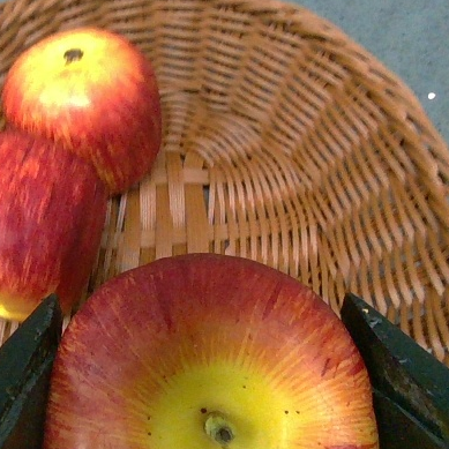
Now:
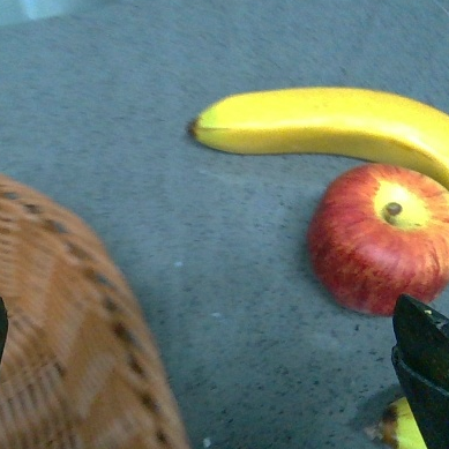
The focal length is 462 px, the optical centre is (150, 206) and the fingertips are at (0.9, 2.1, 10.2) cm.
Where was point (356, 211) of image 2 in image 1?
out of view
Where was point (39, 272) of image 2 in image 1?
[343, 135]
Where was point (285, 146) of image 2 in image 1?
out of view
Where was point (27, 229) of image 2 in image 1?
[356, 87]
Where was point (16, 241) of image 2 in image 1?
[329, 98]
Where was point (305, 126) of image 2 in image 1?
out of view
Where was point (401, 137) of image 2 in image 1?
out of view
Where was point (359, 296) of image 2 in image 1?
out of view
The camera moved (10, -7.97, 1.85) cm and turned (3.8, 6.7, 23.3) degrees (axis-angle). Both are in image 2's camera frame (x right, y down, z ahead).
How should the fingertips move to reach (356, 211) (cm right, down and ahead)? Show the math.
Match in image 1: out of view, so can't triangulate
Depth by eye: about 20.6 cm
Right of the camera = (x - centre x) * depth / focal length = (356 - 150) * 20.6 / 462 = 9.2 cm
Down from the camera = (y - centre y) * depth / focal length = (211 - 206) * 20.6 / 462 = 0.2 cm
Offset = (right, down, depth) - fingertips = (9.2, 0.2, 20.6) - (0.9, 2.1, 10.2) = (8.3, -1.9, 10.4) cm
Between the fingers? no
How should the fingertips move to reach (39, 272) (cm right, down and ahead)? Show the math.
Match in image 1: (343, 135)
Lens distortion: small
Without the rotation = (343, 135) rotated by (-3.8, -6.7, -23.3) degrees = (247, 111)
Shift in x = 247 - 39 = 208 px
Pixels from centre = 247 - 150 = 97 px
Depth = (focal length * move right - pixels from centre * move ahead) / shift = (462 * 10 - 97 * 1.85) / 208 = (4620 - 179.45) / 208 = 4440.55 / 208 = 21.3 cm
Right of the camera = (x - centre x) * depth / focal length = (39 - 150) * 21.3 / 462 = -5.1 cm
Down from the camera = (y - centre y) * depth / focal length = (272 - 206) * 21.3 / 462 = 3.0 cm
Offset = (right, down, depth) - fingertips = (-5.1, 3.0, 21.3) - (0.9, 2.1, 10.2) = (-6.0, 0.9, 11.1) cm
Between the fingers? no
